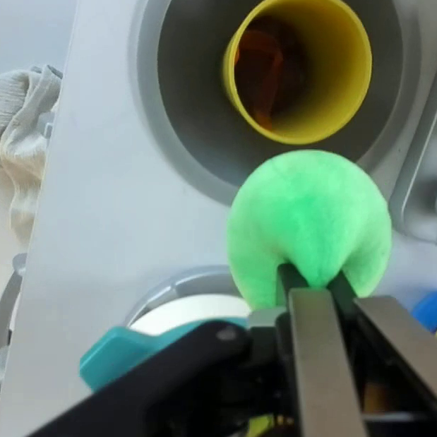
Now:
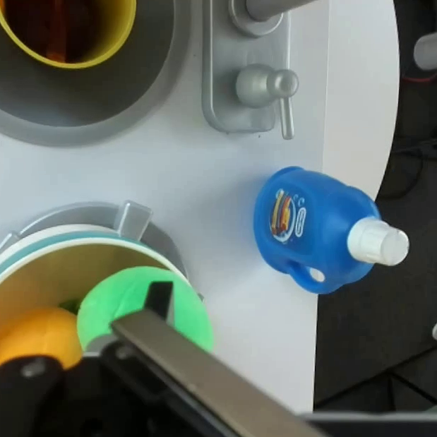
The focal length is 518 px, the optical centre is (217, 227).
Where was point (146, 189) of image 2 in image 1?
hidden
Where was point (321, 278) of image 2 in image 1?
out of view
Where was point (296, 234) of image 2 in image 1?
out of view
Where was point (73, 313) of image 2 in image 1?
hidden
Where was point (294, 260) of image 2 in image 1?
out of view
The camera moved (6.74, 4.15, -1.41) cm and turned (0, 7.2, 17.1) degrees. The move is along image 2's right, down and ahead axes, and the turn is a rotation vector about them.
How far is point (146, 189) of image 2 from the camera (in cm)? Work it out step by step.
Match in image 1: hidden, so can't triangulate
Depth by eye ≈ 34.5 cm
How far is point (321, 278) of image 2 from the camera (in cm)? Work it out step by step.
Match in image 1: out of view, so can't triangulate
Depth by eye ≈ 32.6 cm
